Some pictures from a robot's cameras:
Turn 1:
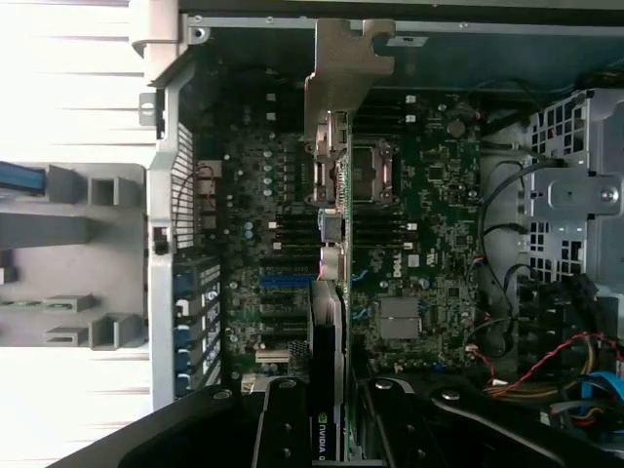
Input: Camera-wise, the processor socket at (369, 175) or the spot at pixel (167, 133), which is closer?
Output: The spot at pixel (167, 133) is nearer.
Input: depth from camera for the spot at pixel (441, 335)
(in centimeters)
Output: Roughly 42.9 cm from the viewpoint.
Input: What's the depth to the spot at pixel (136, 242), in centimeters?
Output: The spot at pixel (136, 242) sits about 43.2 cm away.
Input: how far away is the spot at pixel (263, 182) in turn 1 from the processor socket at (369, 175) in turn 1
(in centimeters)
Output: 11.4 cm
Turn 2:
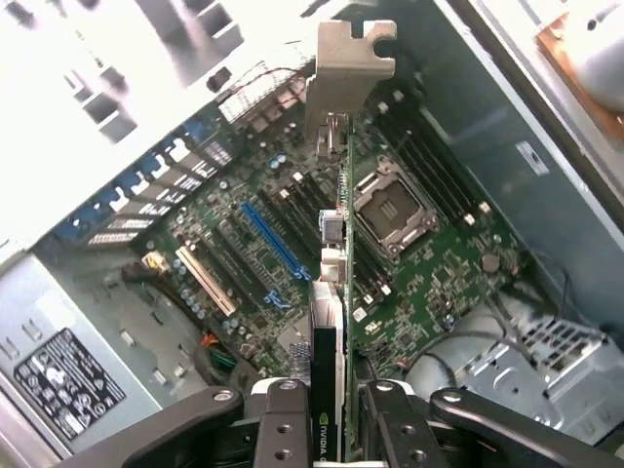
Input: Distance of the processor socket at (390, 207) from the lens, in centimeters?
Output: Somewhere near 41.0 cm.
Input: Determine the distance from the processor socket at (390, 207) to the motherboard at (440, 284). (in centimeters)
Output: ~10.0 cm
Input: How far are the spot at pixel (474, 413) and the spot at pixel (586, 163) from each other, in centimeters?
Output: It's about 24.9 cm.
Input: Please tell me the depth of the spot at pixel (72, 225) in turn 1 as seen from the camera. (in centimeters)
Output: About 40.4 cm.
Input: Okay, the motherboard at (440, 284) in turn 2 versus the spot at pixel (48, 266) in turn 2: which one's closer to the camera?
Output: The spot at pixel (48, 266) in turn 2, by the look of it.
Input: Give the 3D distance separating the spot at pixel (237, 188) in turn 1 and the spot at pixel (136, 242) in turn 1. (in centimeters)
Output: Close to 13.3 cm.
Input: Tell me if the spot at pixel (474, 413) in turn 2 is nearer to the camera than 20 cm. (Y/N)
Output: Y
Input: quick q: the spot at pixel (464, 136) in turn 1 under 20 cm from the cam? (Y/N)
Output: N
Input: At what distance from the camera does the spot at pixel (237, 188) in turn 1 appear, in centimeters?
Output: The spot at pixel (237, 188) in turn 1 sits about 41.6 cm away.
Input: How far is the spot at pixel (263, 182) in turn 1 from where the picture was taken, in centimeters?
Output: Depth: 41.2 cm.
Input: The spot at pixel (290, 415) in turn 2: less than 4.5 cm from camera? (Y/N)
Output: N
